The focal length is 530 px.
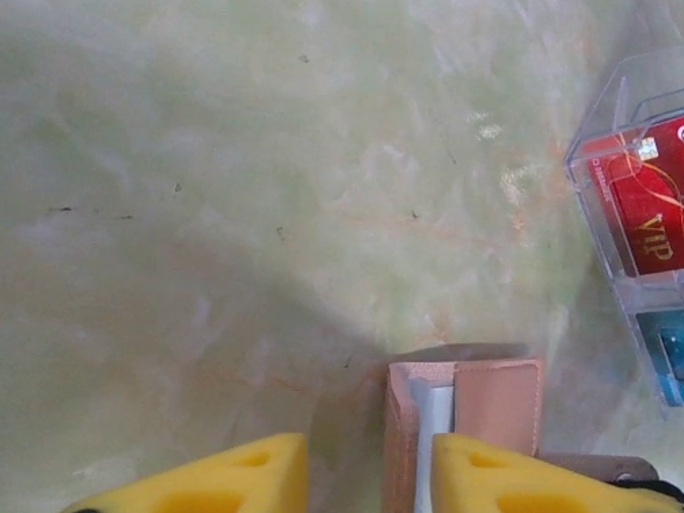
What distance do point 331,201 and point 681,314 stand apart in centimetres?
23.6

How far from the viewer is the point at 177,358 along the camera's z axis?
0.390 feet

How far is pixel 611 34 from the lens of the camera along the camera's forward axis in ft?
0.95

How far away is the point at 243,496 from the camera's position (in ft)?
0.23

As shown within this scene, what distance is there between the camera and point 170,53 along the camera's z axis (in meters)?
0.12

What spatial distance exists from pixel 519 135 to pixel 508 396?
0.11m

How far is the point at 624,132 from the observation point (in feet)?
0.78

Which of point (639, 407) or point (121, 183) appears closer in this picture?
point (121, 183)

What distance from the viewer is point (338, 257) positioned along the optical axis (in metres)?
0.15

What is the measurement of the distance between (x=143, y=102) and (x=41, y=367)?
0.06 meters

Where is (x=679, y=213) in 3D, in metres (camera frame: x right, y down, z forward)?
(0.165, -0.021, 0.252)

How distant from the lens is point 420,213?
0.574 ft

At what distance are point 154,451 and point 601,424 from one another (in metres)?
0.23

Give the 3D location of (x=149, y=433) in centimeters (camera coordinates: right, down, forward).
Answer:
(-4.1, 3.8, 11.4)

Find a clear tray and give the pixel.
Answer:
(605,137)

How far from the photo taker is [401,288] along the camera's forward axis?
168 millimetres

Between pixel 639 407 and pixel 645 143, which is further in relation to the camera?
pixel 639 407

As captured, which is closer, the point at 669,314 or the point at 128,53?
the point at 128,53
